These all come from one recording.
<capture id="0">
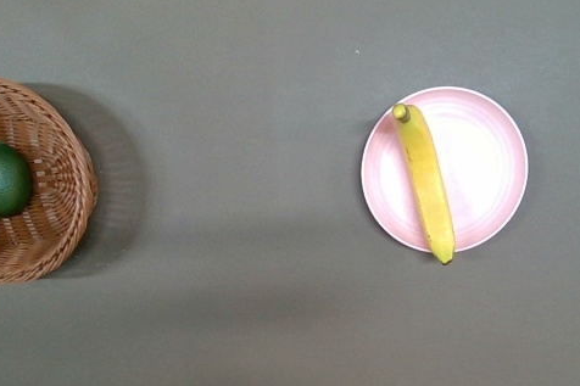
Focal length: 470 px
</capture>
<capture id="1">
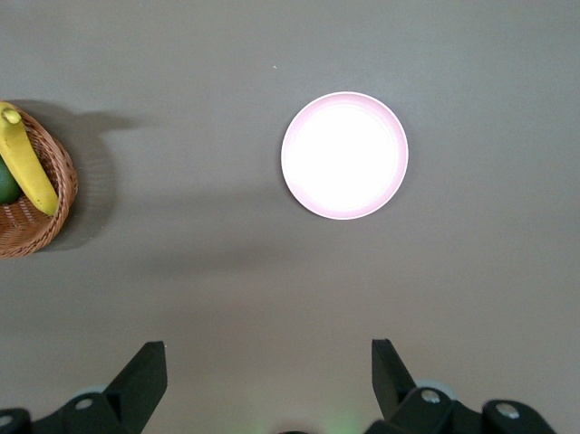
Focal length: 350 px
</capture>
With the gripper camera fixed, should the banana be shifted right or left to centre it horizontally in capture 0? Left.
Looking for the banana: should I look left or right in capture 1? Left.
